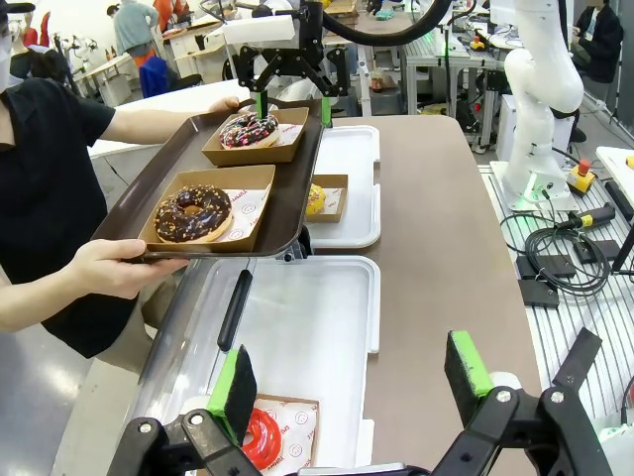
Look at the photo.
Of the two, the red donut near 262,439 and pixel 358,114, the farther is pixel 358,114.
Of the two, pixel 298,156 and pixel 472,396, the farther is pixel 298,156.
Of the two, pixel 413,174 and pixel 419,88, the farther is pixel 419,88.
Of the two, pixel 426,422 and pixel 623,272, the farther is pixel 623,272.
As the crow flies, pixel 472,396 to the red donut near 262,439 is 37.6 centimetres.
